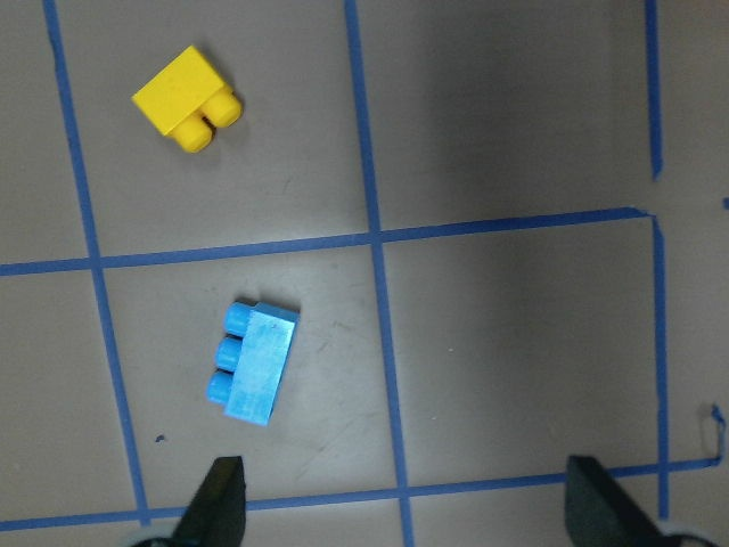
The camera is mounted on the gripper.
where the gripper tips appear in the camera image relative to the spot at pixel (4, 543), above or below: above
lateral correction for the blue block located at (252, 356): left
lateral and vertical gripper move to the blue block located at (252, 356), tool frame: left: 109 millimeters, down: 39 millimeters
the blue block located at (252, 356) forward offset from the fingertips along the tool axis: 270 millimeters
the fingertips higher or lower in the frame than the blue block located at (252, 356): lower
